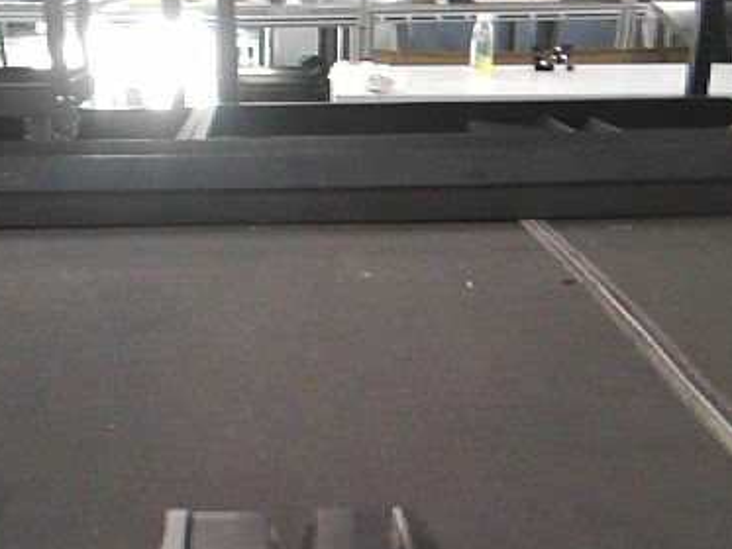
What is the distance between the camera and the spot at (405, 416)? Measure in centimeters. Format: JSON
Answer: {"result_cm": 62.1}
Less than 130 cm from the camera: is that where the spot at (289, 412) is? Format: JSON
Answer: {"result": true}
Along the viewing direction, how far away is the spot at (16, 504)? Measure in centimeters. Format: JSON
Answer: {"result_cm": 50.9}
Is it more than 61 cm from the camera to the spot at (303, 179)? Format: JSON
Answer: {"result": true}
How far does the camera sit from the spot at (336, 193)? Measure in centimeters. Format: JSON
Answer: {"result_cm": 103.1}
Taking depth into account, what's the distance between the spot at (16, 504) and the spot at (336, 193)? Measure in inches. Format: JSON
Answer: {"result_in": 23.0}
